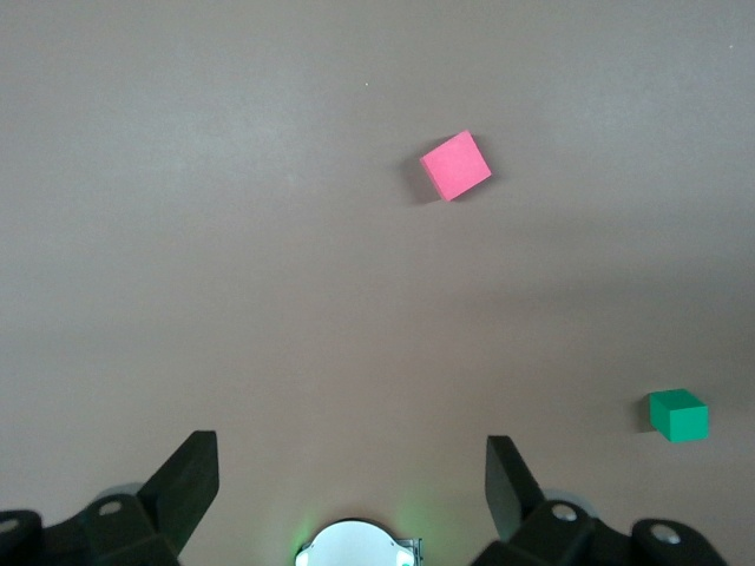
Question: Left or right: where is the pink cube at [454, 165] relative to the jaws?
Answer: right

Question: How much up or down, in end-effector terms, separates the jaws' aim from the pink cube at [454, 165]?
Answer: 172 mm up

Question: find the forward offset of the pink cube at [454, 165] from the fingertips along the tool axis
Answer: 383 mm

